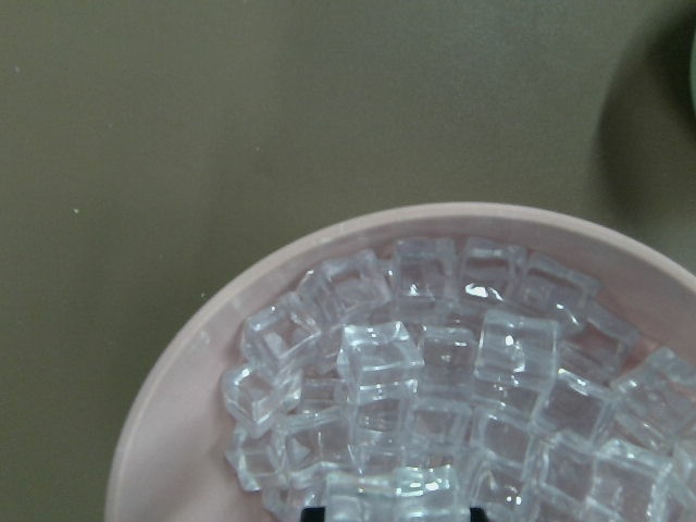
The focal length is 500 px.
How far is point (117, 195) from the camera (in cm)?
23.3
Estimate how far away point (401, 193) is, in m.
0.226
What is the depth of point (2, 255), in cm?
23.8
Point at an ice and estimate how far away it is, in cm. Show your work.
Pixel: (255, 401)
Opposite edges: (224, 397), (294, 406)
Size in the image = sqrt((294 - 224)^2 + (406 - 397)^2) = 71 px
True size: about 2.6 cm
Depth = focal length * true size / size in the image = 500 * 2.6 / 71 = 18.3 cm
